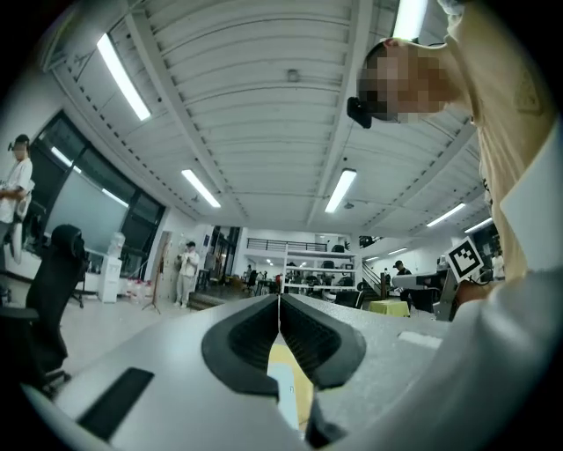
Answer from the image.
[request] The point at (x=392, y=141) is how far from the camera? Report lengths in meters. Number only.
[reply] 1.716
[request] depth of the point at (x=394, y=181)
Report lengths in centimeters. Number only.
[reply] 251.8
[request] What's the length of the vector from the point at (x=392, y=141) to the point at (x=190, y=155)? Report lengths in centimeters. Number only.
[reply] 401.2
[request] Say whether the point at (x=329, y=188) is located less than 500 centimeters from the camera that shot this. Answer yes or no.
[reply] yes
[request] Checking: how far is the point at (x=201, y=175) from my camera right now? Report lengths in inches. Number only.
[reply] 118.3
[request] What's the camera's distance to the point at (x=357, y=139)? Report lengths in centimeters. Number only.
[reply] 187.7
